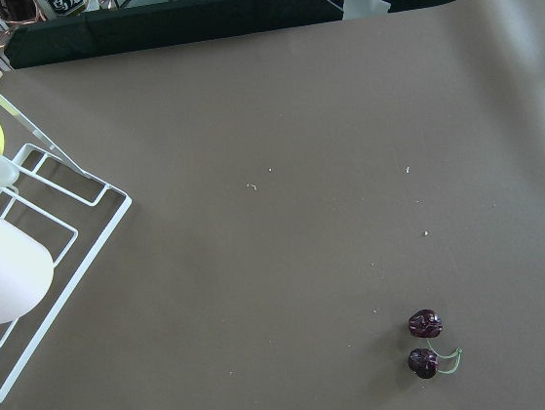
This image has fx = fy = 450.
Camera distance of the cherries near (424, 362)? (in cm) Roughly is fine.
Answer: Its depth is about 40 cm.
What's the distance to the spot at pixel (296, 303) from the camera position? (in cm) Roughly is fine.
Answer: I'd estimate 44 cm.
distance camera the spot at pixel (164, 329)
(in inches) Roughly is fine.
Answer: Estimated at 17 in.
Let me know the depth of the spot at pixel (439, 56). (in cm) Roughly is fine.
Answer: Around 53 cm.
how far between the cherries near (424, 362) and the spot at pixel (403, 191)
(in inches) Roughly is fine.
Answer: roughly 7 in
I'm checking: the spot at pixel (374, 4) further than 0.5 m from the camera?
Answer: Yes
